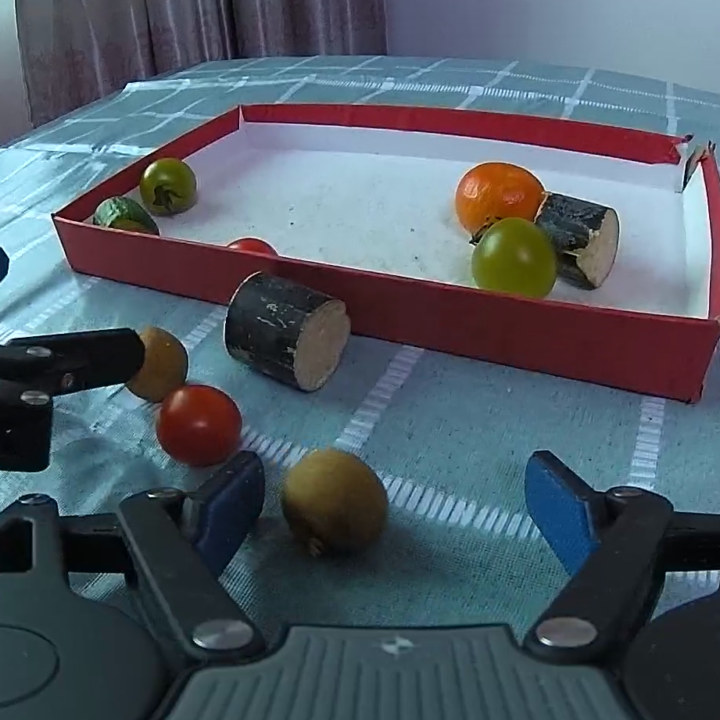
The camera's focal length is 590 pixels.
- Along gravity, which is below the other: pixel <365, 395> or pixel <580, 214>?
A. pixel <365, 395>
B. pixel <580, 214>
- A
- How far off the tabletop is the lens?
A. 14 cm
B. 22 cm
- A
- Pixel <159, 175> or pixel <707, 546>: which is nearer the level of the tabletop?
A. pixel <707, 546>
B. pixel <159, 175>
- B
